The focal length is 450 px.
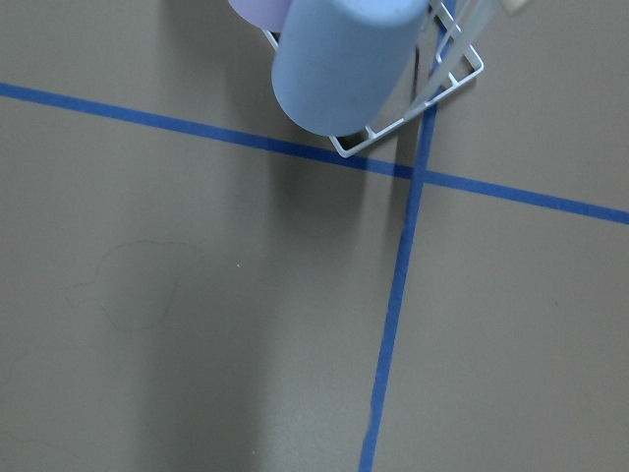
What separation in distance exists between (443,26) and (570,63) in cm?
10.8

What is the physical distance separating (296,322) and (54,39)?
0.291m

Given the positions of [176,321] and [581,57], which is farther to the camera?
[581,57]

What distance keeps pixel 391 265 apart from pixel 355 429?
128 mm

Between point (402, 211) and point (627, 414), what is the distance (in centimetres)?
23.8

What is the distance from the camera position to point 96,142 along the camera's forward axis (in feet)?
1.153

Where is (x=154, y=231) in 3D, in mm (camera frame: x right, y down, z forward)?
(-123, -2, 349)

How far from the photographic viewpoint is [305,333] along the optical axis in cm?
34.9

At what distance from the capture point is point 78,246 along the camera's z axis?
346 millimetres

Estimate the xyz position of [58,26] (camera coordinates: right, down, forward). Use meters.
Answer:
(-0.202, -0.164, 0.355)

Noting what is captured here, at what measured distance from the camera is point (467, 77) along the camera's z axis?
356 millimetres

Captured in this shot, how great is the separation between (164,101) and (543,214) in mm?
312

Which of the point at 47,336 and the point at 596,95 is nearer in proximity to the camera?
the point at 47,336

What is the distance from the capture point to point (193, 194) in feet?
1.155

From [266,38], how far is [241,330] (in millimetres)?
231

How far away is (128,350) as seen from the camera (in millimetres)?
343

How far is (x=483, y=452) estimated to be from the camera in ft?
1.145

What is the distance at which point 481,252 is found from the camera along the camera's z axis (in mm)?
358

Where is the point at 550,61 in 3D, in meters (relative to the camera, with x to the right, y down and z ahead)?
(0.192, -0.141, 0.368)

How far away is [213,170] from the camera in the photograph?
13.92 inches
